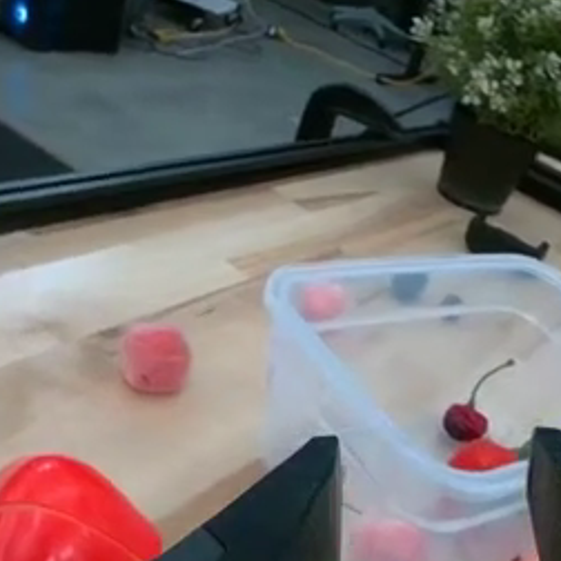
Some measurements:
For moving the red pepper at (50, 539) to the pink berry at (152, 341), state the direction in the image: up or down. -> up
To end up at the red pepper, does the pink berry have to move farther from the camera or closer to it? -> closer
Is the pink berry over 0.6 inches wide? Yes or no? -> yes
Which side of the image should the red pepper move toward to become horizontally centred? -> right
If the camera stays put, does the pink berry need to go right or left to end up horizontally centred? -> right
